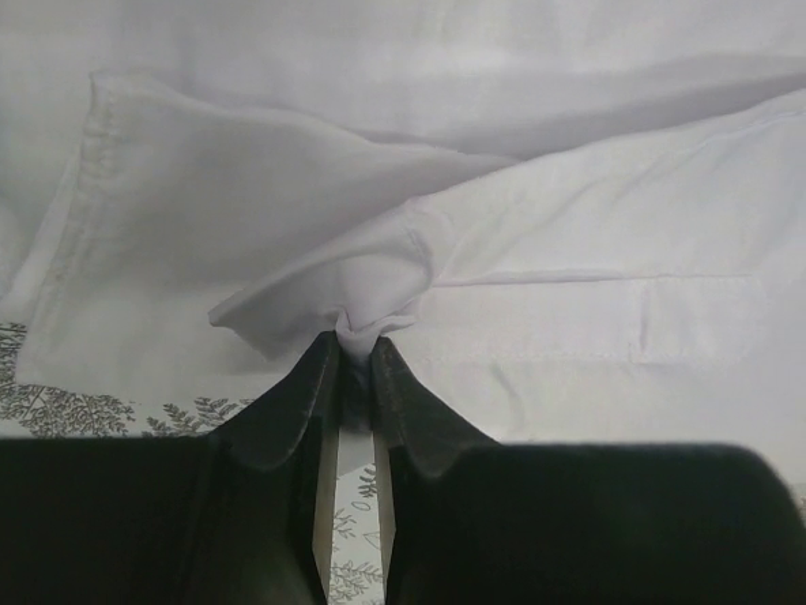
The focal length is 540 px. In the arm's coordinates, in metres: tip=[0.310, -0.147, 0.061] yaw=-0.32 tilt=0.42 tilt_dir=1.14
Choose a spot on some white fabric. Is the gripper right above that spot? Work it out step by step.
White fabric: pixel (523, 53)
Where the gripper would land: (352, 312)
Error right in the picture ≈ 0.048 m
Error up in the picture ≈ 0.075 m
Picture right, in the arm's axes = (cos(yaw), sin(yaw)) = (cos(-0.32), sin(-0.32)) = (0.949, -0.315)
Picture up, in the arm's axes = (-sin(yaw), cos(yaw)) = (0.315, 0.949)
Move = error right × picture right + error up × picture up = 0.048 × (0.949, -0.315) + 0.075 × (0.315, 0.949) = (0.069, 0.056) m
New position = tip + move = (0.310, -0.147) + (0.069, 0.056) = (0.379, -0.091) m
Distance to move = √(0.069² + 0.056²) = 0.089 m
Lined up (within 0.02 m)? 0.089 ≥ 0.02, so no
